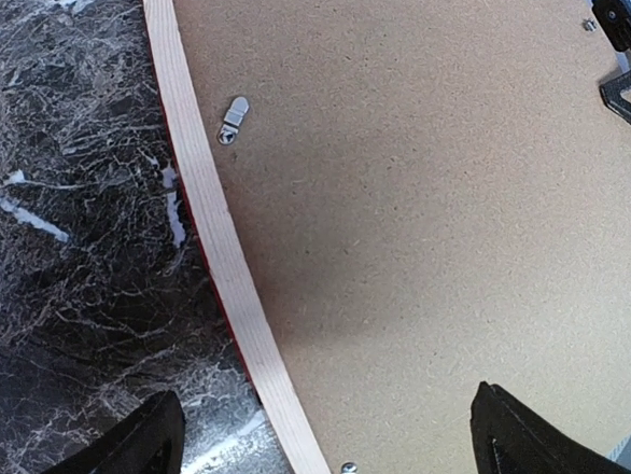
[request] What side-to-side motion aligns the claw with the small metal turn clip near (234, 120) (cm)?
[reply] Best guess: 3.8 cm left.
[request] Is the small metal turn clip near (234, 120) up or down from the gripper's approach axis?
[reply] It's up in the gripper's frame.
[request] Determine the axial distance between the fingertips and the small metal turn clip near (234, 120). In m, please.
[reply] About 0.086 m along the axis.
